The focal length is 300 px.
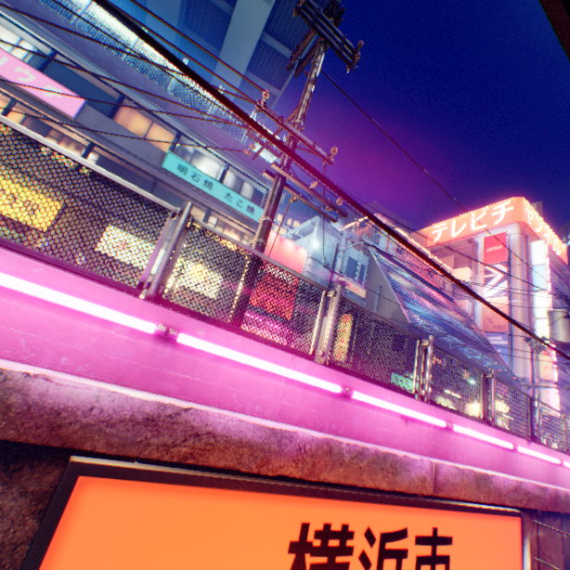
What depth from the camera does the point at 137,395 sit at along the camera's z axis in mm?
2186

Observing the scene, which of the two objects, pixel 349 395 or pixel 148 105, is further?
pixel 148 105

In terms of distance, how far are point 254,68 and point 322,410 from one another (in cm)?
2871

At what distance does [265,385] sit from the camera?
3.33 metres

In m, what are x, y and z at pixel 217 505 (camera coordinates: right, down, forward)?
(-0.55, 1.79, 2.41)

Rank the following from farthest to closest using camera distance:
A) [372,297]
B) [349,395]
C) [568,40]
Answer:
[372,297]
[568,40]
[349,395]

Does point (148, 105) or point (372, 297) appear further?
point (372, 297)

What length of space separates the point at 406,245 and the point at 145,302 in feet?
7.63

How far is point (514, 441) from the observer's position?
6328mm

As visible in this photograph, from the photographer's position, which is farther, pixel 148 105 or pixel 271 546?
pixel 148 105

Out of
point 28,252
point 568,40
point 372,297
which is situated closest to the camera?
point 28,252

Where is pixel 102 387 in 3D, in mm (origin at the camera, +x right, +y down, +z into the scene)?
(-1283, 721, 2074)

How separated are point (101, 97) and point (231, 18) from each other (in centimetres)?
1383

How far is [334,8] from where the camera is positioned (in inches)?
280

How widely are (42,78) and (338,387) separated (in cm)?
1606

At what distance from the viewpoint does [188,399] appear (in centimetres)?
286

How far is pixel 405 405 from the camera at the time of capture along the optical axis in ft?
15.1

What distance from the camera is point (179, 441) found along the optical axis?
7.47 feet

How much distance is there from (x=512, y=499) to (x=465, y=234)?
153ft

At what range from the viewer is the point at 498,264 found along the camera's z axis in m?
37.8

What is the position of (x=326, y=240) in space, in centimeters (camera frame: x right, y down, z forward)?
(289, -310, 2092)

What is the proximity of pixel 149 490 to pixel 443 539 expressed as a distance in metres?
3.89

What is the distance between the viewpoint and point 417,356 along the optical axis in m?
5.78
